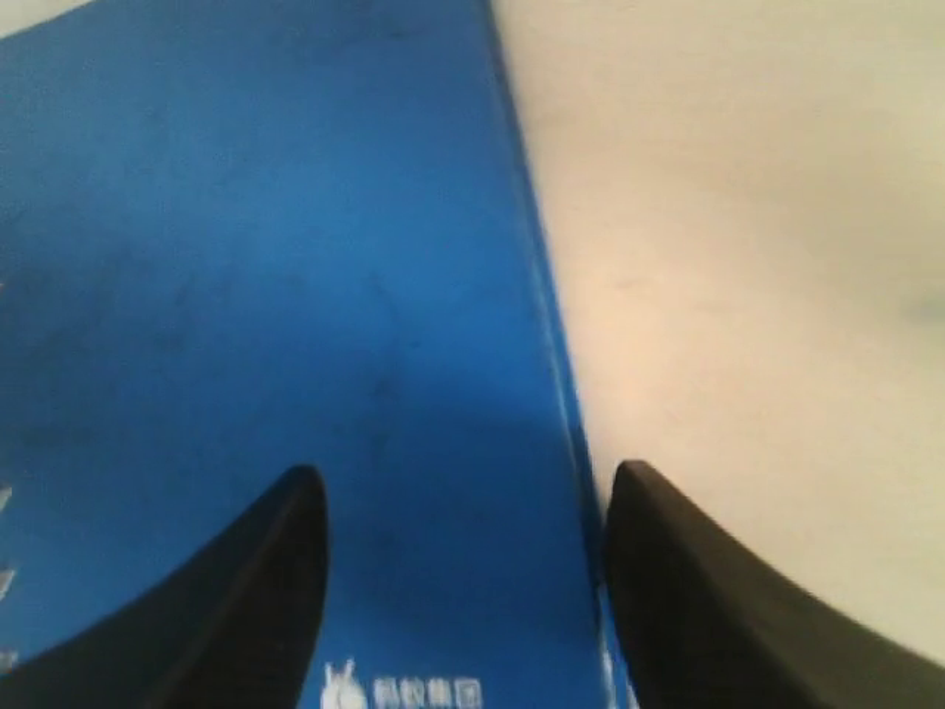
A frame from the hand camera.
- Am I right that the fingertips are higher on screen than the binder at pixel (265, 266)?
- no
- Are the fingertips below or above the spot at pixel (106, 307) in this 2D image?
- below
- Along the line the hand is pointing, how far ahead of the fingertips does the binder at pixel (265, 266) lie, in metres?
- 0.048 m
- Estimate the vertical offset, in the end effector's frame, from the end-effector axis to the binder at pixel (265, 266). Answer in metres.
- 0.030 m up
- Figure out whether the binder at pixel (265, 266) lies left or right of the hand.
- left
